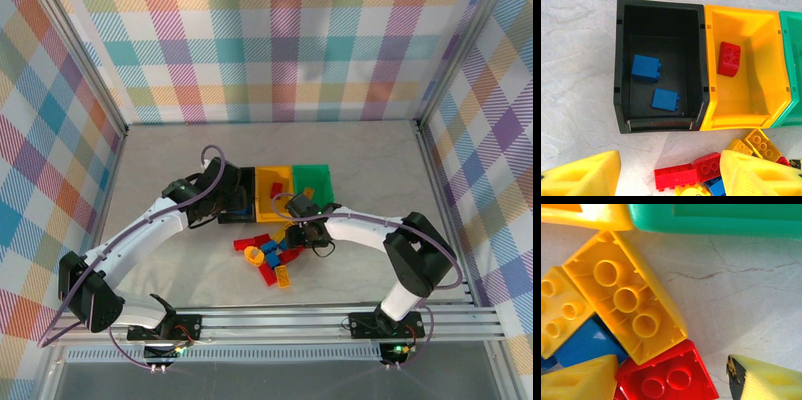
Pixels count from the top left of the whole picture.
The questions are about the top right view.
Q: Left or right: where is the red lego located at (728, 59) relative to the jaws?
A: right
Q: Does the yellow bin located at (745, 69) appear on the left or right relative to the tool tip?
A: right
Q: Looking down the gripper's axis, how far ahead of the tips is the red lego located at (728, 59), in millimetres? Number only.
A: 214
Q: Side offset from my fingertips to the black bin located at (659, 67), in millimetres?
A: left: 15
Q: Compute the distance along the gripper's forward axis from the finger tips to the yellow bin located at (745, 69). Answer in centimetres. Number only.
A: 23.0
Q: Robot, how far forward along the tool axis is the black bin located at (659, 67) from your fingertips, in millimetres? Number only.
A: 185
